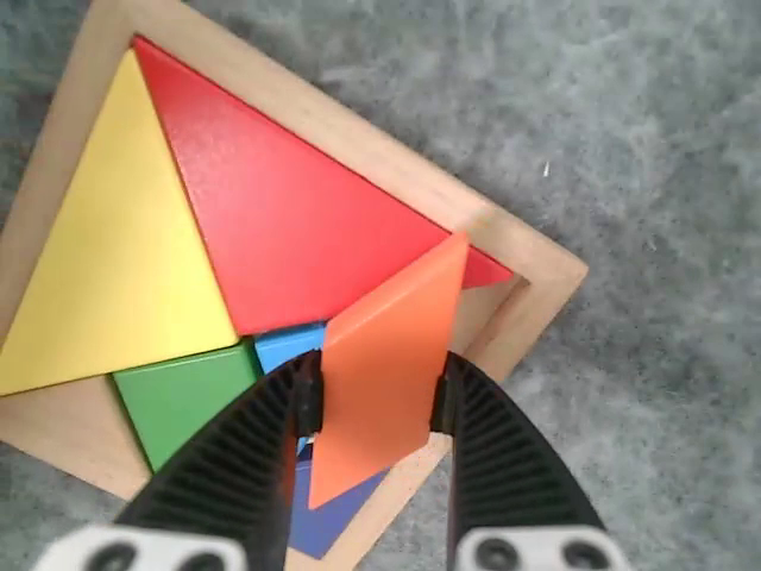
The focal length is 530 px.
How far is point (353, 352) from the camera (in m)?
0.115
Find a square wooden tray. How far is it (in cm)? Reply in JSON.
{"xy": [546, 282], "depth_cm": 12.6}
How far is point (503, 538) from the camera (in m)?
0.073
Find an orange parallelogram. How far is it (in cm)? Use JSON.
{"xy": [398, 322], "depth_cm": 11.3}
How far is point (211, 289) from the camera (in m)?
0.128
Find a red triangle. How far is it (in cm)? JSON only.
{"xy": [299, 214], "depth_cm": 12.2}
